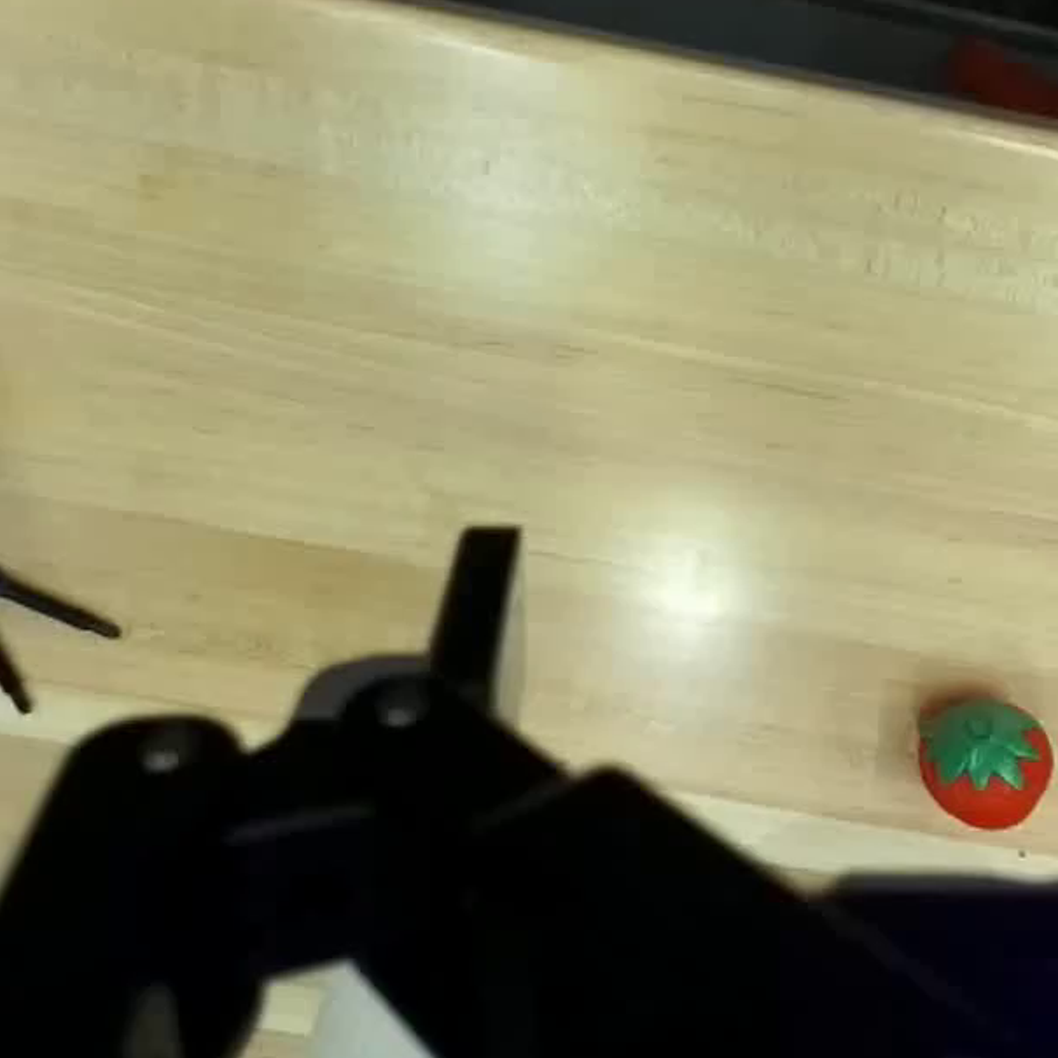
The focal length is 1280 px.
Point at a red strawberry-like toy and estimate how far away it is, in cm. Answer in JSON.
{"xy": [985, 749], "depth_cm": 43.0}
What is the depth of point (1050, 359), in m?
0.413
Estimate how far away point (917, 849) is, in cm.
48.8
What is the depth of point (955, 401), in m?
0.419
